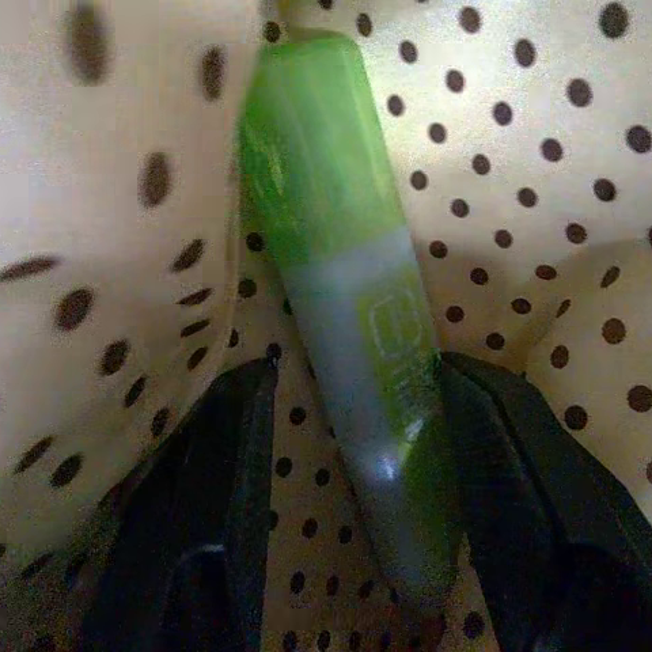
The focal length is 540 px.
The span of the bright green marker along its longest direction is 10cm.
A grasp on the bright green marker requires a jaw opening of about 2cm.
